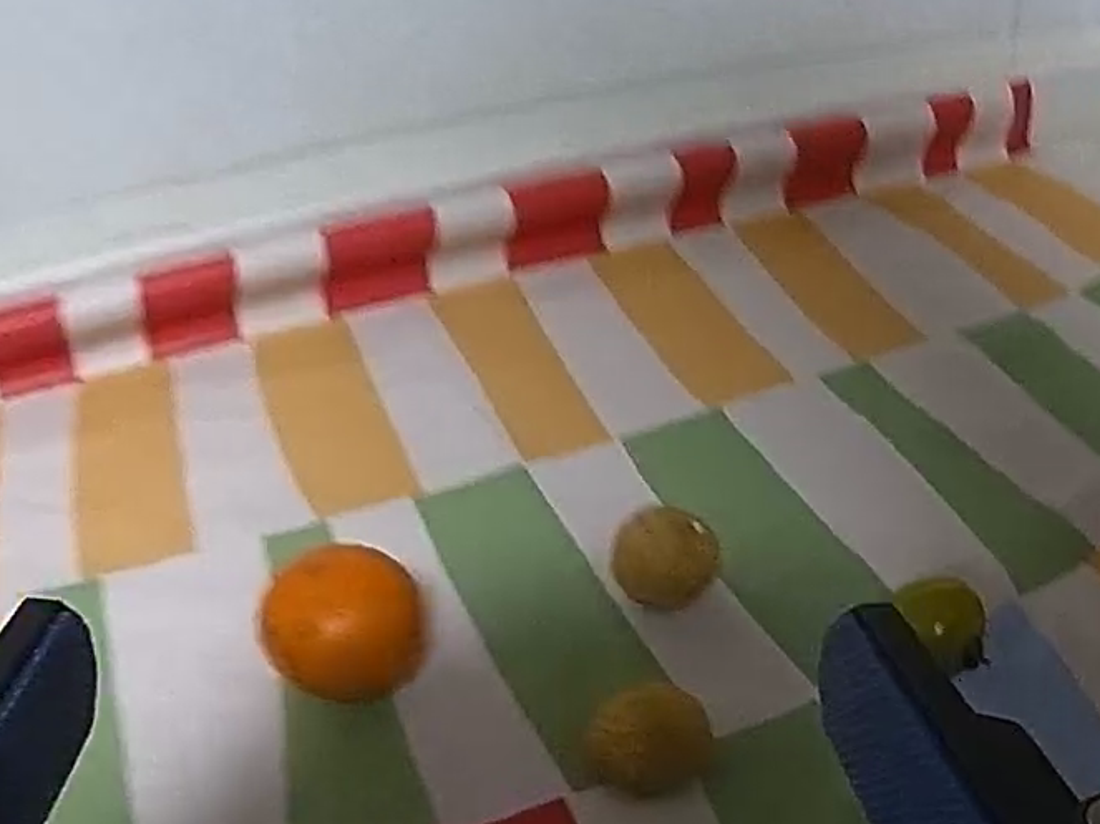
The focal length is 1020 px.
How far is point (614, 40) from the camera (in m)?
0.404
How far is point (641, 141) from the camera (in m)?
0.418
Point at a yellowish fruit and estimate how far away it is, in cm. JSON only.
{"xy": [664, 554], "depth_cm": 25.8}
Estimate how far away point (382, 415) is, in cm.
34.7
